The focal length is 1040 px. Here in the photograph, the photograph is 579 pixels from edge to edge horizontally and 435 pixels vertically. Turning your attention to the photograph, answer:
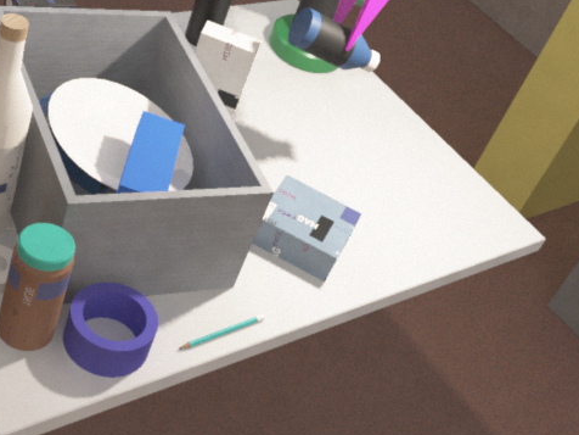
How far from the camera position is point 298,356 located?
7.270ft

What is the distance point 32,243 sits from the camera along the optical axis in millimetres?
1098

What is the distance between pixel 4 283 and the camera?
1217mm

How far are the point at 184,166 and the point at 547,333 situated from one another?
1428 millimetres

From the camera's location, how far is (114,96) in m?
1.400

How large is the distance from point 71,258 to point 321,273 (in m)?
0.423

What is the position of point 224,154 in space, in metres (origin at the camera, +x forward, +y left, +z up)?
(1.342, 0.084, 0.082)

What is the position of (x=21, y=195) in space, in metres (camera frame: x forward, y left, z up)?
(1.283, 0.334, 0.027)

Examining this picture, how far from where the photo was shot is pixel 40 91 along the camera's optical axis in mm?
1477

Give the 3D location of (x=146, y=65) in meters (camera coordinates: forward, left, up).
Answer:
(1.524, 0.210, 0.224)

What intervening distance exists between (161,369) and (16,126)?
330mm

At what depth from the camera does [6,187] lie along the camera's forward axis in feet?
4.062

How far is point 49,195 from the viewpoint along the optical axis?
118.5cm

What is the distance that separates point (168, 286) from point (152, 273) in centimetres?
4.1

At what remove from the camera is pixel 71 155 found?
1259mm

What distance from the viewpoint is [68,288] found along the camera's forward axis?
1.231 meters
